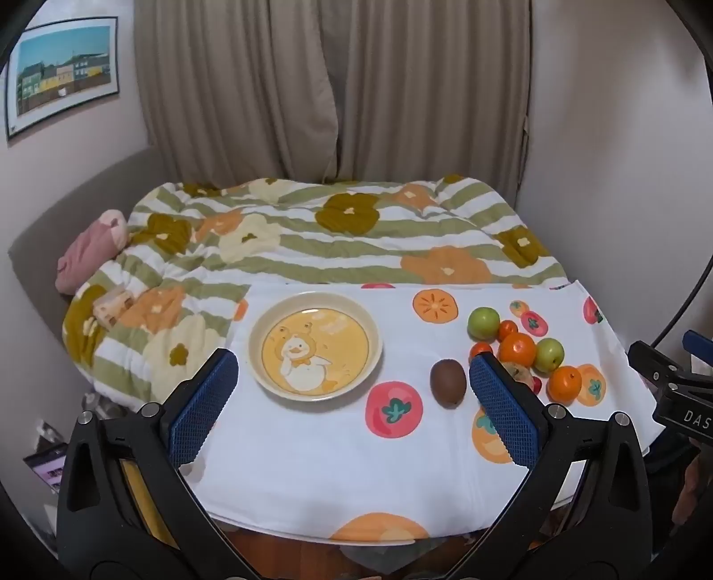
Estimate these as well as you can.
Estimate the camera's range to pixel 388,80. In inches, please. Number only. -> 42.3
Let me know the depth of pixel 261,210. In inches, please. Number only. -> 43.8
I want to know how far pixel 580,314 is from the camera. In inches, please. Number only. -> 16.5
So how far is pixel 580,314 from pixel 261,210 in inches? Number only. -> 45.8
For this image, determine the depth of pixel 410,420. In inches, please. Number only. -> 12.3
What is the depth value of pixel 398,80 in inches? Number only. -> 42.9
